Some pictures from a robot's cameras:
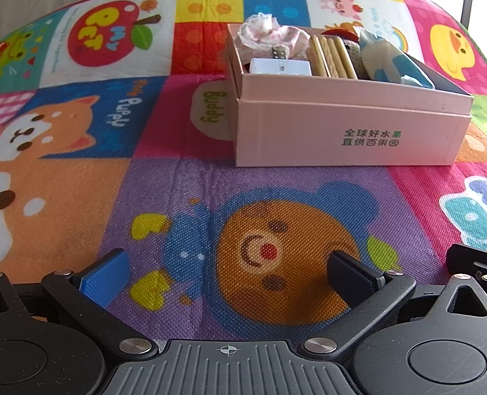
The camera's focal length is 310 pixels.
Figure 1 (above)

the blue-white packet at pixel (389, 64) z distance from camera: 23.9cm
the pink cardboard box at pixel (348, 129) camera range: 20.7cm
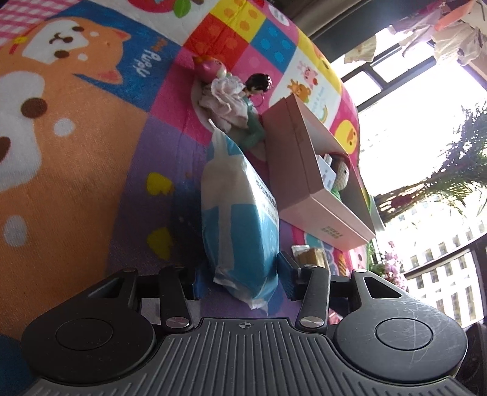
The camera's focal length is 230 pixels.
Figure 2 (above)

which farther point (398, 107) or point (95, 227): point (398, 107)
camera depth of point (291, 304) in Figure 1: 14.3cm
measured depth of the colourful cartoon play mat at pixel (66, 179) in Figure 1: 20.4cm
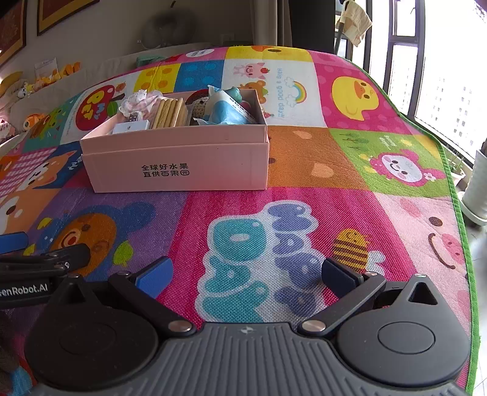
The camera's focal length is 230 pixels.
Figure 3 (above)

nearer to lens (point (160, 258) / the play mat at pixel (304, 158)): point (160, 258)
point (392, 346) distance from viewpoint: 4.2cm
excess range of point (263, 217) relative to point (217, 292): 5.6cm
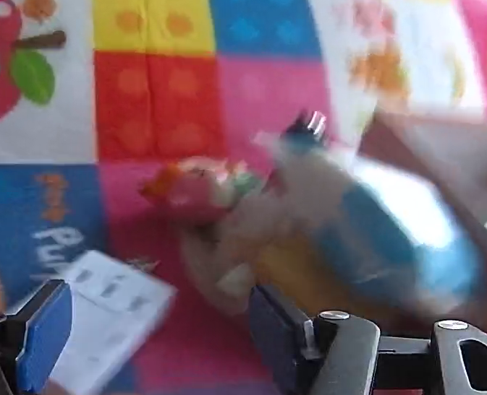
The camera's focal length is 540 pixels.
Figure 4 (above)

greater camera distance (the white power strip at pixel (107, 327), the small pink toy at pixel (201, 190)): the small pink toy
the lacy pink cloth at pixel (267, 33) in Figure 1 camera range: 25.2cm
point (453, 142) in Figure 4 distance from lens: 38.6cm
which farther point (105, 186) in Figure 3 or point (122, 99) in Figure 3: point (122, 99) in Figure 3
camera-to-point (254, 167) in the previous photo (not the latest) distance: 21.2cm
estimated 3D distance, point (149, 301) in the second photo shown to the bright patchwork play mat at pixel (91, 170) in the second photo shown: 9.3cm
